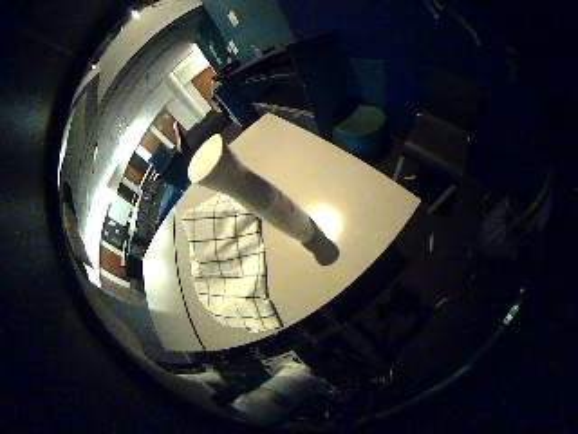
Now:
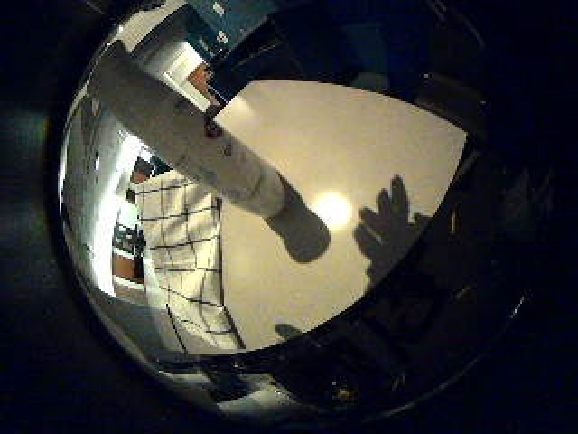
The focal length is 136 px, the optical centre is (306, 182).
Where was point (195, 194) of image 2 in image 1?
[244, 223]
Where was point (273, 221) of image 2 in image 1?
[308, 244]
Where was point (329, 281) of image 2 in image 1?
[338, 274]
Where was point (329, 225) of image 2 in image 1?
[338, 247]
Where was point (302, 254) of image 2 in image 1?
[324, 261]
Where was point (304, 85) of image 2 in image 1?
[320, 143]
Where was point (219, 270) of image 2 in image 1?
[265, 274]
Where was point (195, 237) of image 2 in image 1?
[244, 253]
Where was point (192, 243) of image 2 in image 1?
[240, 257]
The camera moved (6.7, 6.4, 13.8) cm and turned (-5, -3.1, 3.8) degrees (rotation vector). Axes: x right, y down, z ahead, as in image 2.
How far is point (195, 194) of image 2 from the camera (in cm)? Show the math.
Match in image 1: (244, 223)
Lens distortion: too large to triangulate
Depth by eye ≈ 20.9 cm
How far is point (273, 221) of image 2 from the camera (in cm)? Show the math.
Match in image 1: (308, 244)
Lens distortion: small
Without the rotation = (308, 244) rotated by (5, 3.1, -3.8) degrees = (319, 230)
Parallax in x = 319 − 273 = 46 px
Pixels from centre = 319 − 306 = 13 px
Depth = (focal length × move right − pixels from centre × move ahead) / parallax = (136 × 6.7 − 13 × 13.8) / 46 = (911.2 − 179.4) / 46 = 731.8 / 46 = 15.9 cm
